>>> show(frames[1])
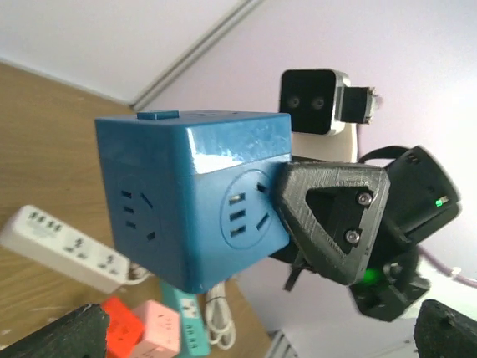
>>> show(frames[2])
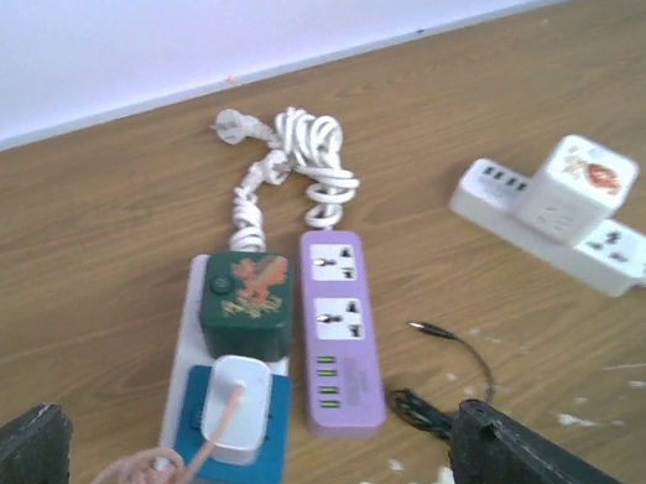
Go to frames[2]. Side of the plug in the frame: right.
